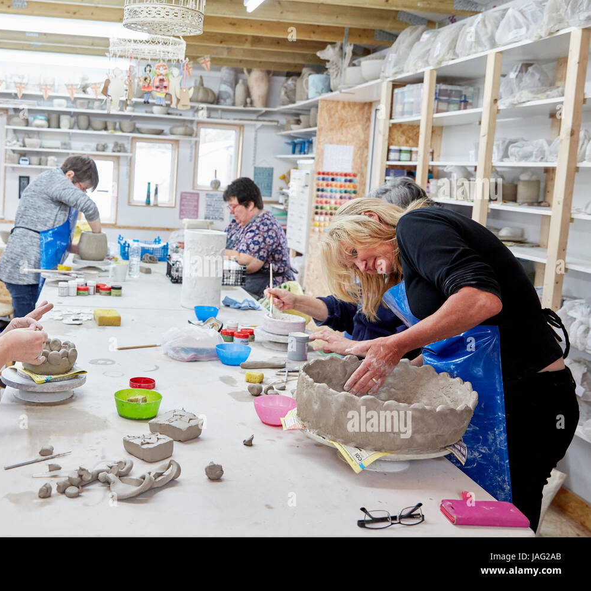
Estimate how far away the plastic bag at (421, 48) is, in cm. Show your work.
Opposite edges: (426, 30), (414, 72)
Real span ~ 34.0 cm
Apparent span = sqrt((426 - 414)**2 + (72 - 30)**2) = 44 px
Focal length ~ 660 px
Distance = focal length * real span / apparent span = 660 * 34.0 / 44 = 510.0 cm
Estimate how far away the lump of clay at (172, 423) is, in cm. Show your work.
Opposite edges: (150, 420), (198, 436)
Real span ~ 13.7 cm
Apparent span = sqrt((198 - 150)**2 + (436 - 420)**2) = 51 px
Distance = focal length * real span / apparent span = 660 * 13.7 / 51 = 177.3 cm
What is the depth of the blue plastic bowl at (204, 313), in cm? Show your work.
Opposite edges: (194, 310), (218, 310)
Real span ~ 11.8 cm
Apparent span = 218 - 194 = 24 px
Distance = focal length * real span / apparent span = 660 * 11.8 / 24 = 324.5 cm
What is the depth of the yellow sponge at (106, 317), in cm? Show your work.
Opposite edges: (93, 317), (120, 317)
Real span ~ 12.8 cm
Apparent span = 120 - 93 = 27 px
Distance = focal length * real span / apparent span = 660 * 12.8 / 27 = 312.9 cm
